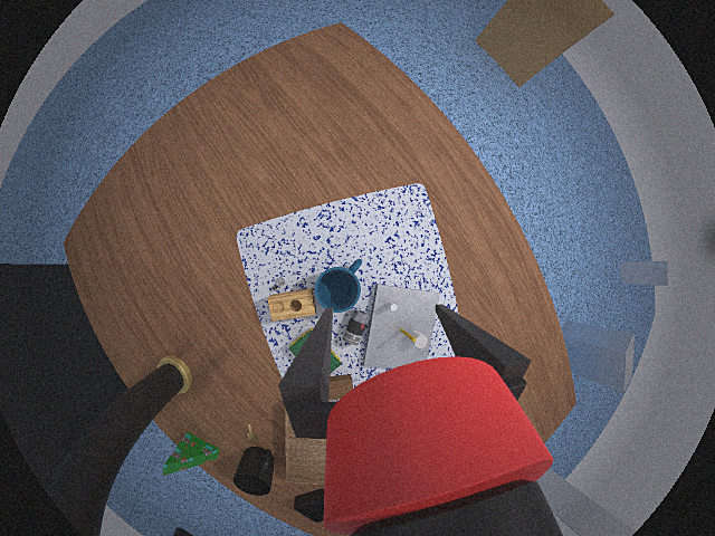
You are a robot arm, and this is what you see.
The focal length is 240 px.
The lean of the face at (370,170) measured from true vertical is 90°.
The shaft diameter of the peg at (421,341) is 2.6 cm.
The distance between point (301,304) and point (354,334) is 11.1 cm.
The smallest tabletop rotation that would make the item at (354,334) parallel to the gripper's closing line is 67°.
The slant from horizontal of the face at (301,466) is 2°.
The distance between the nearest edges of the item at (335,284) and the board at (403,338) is 4.1 cm.
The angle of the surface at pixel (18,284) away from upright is 0°.
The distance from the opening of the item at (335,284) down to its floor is 5.5 cm.
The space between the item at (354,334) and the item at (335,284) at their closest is 1.8 cm.
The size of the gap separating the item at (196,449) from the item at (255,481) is 6.5 cm.
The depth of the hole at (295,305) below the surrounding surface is 2.5 cm.
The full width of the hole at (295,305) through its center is 2.1 cm.
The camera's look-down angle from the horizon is 81°.
